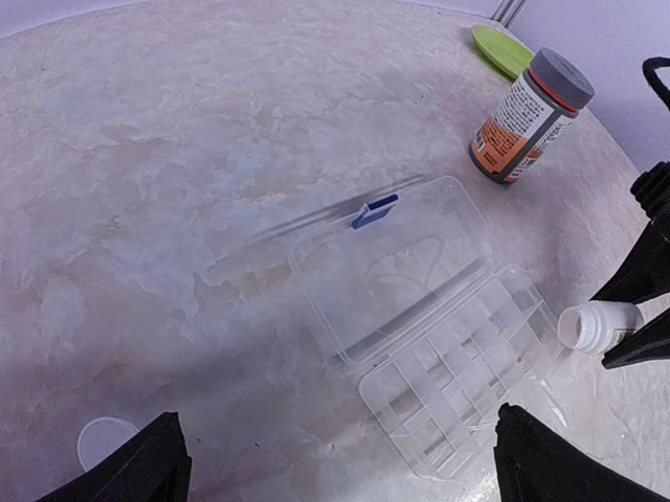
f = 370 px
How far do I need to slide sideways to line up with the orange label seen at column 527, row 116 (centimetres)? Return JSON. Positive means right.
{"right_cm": 13.5}
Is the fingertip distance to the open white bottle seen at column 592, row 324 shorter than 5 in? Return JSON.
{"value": false}
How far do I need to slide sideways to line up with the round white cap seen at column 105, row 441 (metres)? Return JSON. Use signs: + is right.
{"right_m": -0.098}
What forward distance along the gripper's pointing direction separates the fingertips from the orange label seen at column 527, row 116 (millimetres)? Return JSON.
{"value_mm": 183}
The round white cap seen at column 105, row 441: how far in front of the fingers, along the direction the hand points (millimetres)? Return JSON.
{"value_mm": 11}
